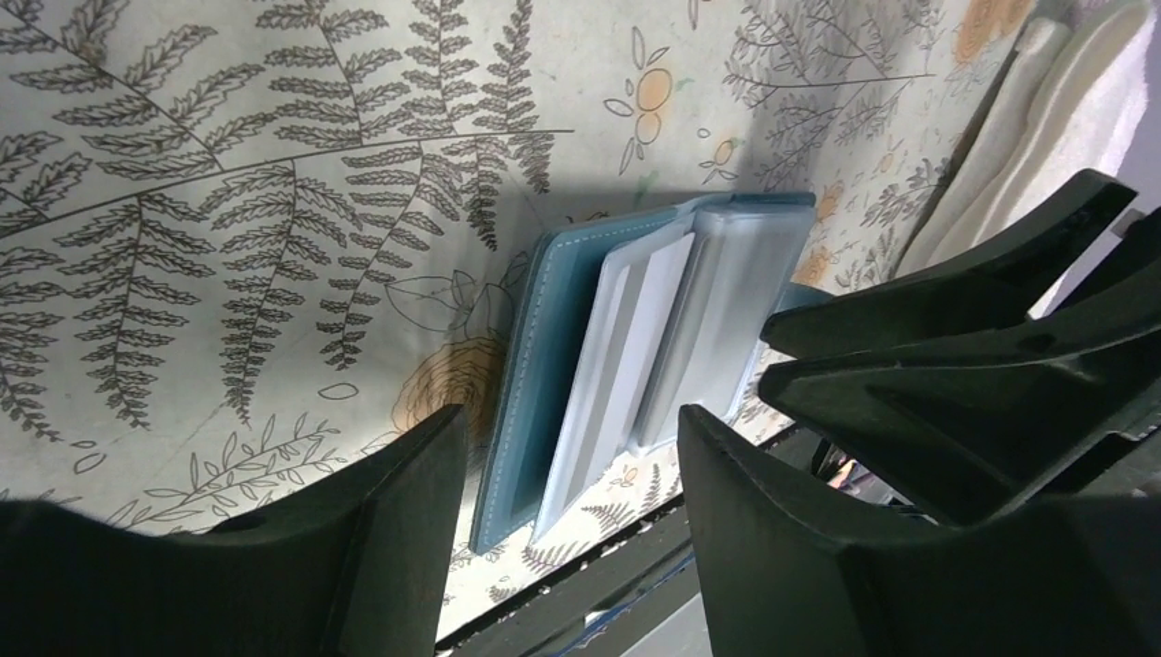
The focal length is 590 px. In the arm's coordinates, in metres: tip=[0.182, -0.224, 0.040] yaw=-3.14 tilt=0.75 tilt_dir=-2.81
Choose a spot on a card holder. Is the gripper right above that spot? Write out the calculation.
Card holder: at (574, 247)
Where the gripper would land: (552, 390)
Offset right in the picture ≈ 0.005 m
Offset up in the picture ≈ 0.042 m
Picture right, in the arm's axes = (cos(yaw), sin(yaw)) = (cos(-3.14), sin(-3.14)) = (-1.000, -0.002)
Picture up, in the arm's axes = (-sin(yaw), cos(yaw)) = (0.002, -1.000)
Move = offset right × picture right + offset up × picture up = 0.005 × (-1.000, -0.002) + 0.042 × (0.002, -1.000) = (-0.005, -0.042) m
Target = tip + move = (0.182, -0.224) + (-0.005, -0.042) = (0.177, -0.266) m
Length of the move = √((-0.005)² + (-0.042)²) = 0.042 m
Lined up (within 0.02 m)? 0.042 ≥ 0.02, so no
